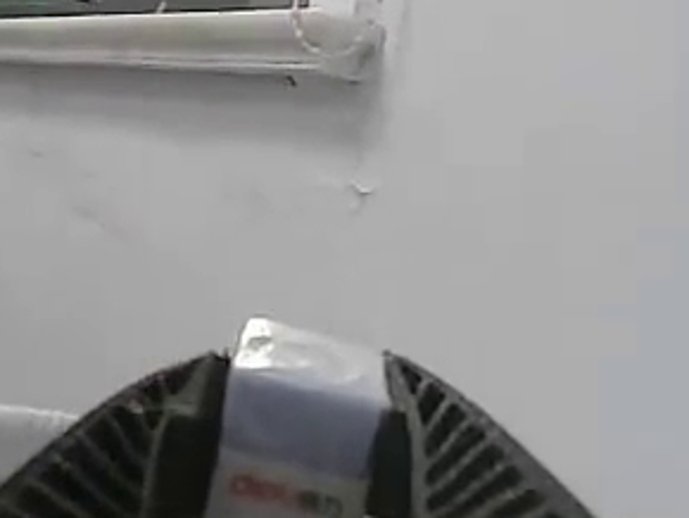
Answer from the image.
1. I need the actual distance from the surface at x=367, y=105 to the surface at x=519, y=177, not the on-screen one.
The actual distance between the surface at x=367, y=105 and the surface at x=519, y=177 is close to 105 mm.
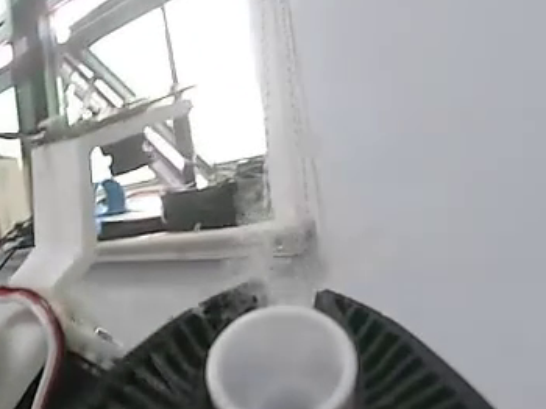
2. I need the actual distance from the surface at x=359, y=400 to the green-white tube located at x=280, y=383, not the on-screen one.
The actual distance between the surface at x=359, y=400 and the green-white tube located at x=280, y=383 is close to 16 mm.
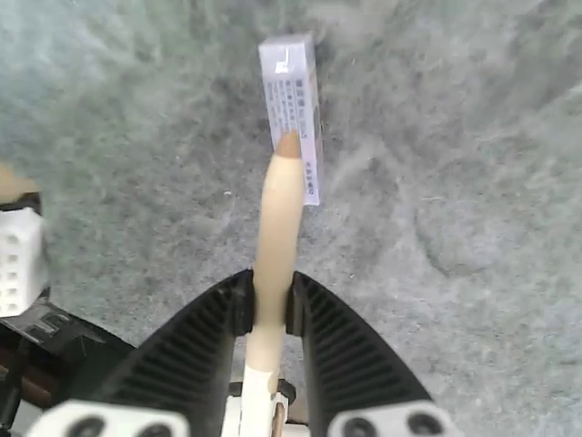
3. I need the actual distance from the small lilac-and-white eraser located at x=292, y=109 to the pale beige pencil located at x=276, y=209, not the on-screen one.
The actual distance between the small lilac-and-white eraser located at x=292, y=109 and the pale beige pencil located at x=276, y=209 is close to 46 mm.
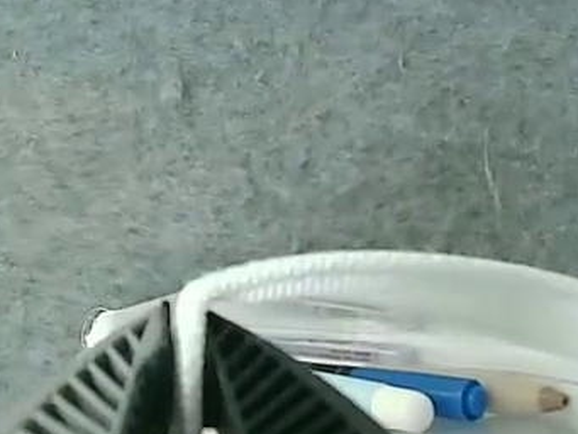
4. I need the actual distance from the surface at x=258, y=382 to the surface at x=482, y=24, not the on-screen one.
The actual distance between the surface at x=258, y=382 and the surface at x=482, y=24 is close to 328 mm.
